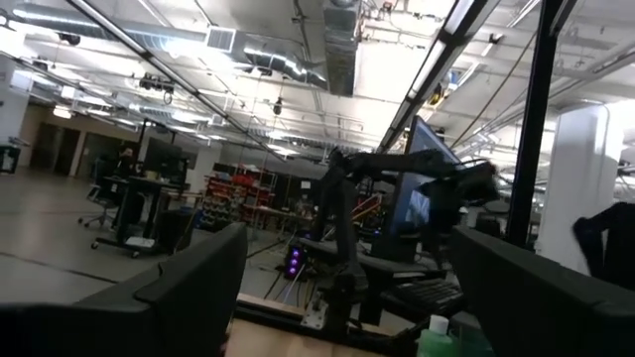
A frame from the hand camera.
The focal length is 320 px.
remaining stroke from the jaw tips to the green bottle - 25.7 cm
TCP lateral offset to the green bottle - 14.5 cm right
